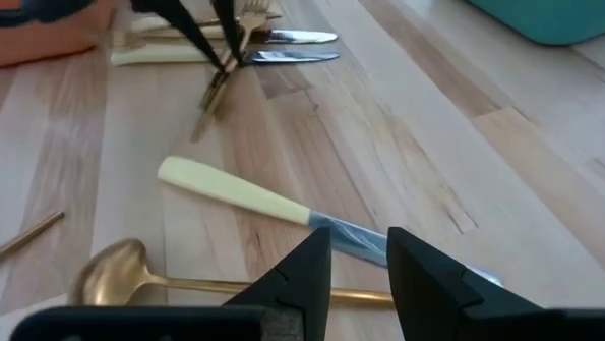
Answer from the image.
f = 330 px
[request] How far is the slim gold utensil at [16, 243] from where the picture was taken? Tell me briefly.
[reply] I'd say 20.1 cm.
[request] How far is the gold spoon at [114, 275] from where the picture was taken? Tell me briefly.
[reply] I'd say 17.0 cm.
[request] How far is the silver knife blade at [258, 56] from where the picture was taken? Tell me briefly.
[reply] I'd say 31.1 cm.
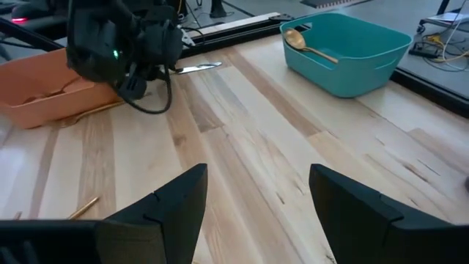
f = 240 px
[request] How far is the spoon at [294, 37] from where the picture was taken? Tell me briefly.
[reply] I'd say 47.0 cm.
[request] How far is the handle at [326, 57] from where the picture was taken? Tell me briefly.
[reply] I'd say 45.6 cm.
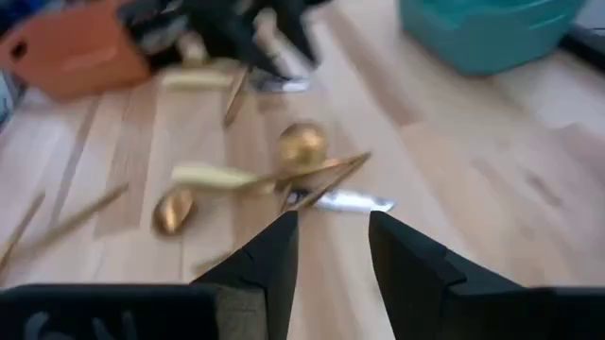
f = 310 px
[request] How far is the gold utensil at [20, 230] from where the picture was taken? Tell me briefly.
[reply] I'd say 29.7 cm.
